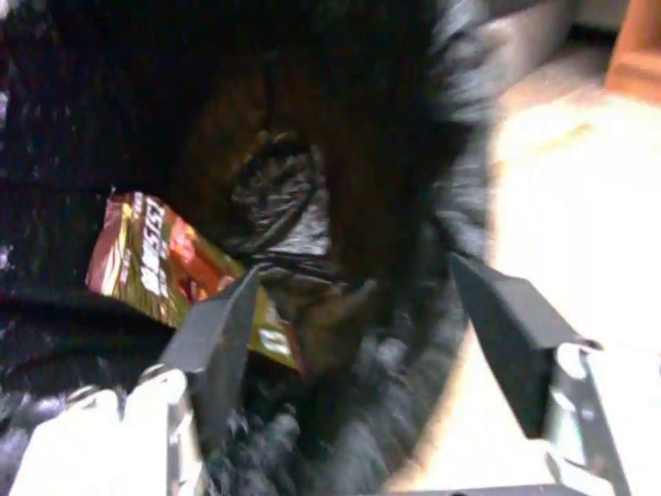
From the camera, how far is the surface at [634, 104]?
912 mm
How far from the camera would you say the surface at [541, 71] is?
1129 mm
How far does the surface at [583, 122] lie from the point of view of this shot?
872 mm
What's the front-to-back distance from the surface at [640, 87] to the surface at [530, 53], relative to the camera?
154 mm
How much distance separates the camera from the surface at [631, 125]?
840 mm
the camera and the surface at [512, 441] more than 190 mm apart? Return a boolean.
true
